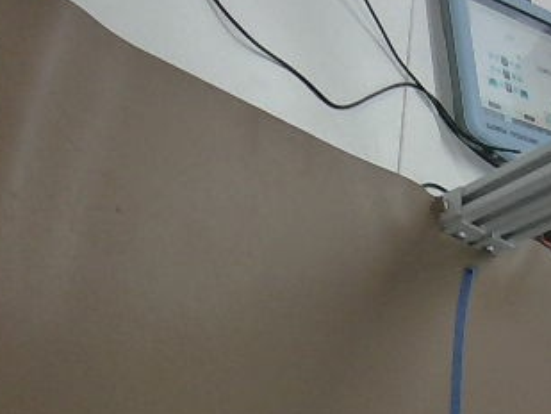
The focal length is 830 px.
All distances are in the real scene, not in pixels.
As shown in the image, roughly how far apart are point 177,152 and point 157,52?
6.91 inches

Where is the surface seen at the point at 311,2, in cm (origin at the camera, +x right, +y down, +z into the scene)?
(3.4, -18.8, 79.1)

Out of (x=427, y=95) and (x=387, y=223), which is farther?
(x=427, y=95)

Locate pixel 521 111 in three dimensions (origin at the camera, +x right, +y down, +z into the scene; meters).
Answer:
(0.266, -0.103, 0.893)

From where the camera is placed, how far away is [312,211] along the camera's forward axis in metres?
0.569

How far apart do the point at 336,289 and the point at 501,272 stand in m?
0.178

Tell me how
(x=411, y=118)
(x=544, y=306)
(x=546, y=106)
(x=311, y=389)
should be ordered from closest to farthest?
(x=311, y=389) → (x=544, y=306) → (x=411, y=118) → (x=546, y=106)

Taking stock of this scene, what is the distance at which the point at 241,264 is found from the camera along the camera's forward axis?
522 mm

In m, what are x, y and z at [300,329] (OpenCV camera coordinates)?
(0.016, 0.079, 0.531)

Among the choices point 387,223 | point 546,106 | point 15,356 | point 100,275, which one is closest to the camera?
point 15,356

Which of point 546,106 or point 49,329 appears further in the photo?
point 546,106

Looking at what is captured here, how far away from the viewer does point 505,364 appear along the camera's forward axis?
2.071ft

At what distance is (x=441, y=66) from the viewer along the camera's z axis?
869 millimetres

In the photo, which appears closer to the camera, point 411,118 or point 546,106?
point 411,118

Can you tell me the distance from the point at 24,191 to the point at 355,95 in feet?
1.312

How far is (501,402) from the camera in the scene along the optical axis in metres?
0.617

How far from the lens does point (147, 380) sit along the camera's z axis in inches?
18.16

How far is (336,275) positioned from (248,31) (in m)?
0.269

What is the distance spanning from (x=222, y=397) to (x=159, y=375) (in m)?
0.041

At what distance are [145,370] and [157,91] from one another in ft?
0.570

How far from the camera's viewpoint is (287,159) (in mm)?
571

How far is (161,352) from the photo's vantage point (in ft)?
1.548

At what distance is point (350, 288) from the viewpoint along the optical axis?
1.859 ft
